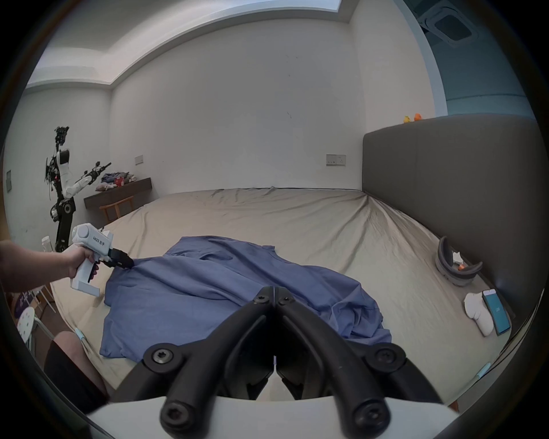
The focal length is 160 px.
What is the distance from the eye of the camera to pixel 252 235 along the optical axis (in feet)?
1.921

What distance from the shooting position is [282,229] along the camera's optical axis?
62.2cm

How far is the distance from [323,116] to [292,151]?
414 millimetres

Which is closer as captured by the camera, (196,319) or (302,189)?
(196,319)

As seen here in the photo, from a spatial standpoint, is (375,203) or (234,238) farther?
(375,203)

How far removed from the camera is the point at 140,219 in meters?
0.832

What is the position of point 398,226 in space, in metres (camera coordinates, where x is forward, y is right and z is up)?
(0.570, 0.538, -0.029)

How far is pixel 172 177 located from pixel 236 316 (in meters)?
1.842

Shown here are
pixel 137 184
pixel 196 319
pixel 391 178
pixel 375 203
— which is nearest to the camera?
pixel 196 319

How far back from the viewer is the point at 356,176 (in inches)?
50.43

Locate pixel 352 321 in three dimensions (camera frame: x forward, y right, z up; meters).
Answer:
(0.213, 0.129, -0.166)

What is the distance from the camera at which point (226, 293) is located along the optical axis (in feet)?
0.986

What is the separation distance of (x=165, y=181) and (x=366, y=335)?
1.987 metres

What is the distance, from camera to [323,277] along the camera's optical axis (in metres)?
0.318

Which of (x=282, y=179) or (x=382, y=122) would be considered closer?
(x=382, y=122)

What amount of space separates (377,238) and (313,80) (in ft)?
4.450

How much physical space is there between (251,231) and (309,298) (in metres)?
0.395

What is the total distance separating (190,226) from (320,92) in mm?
1397

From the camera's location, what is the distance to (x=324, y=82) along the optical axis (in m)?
1.011

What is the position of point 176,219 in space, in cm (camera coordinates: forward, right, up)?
(78.8, -53.9, 0.2)

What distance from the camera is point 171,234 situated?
61.6 cm

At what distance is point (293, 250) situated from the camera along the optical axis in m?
0.485

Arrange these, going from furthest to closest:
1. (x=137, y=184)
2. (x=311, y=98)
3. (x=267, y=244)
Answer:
(x=137, y=184) → (x=311, y=98) → (x=267, y=244)
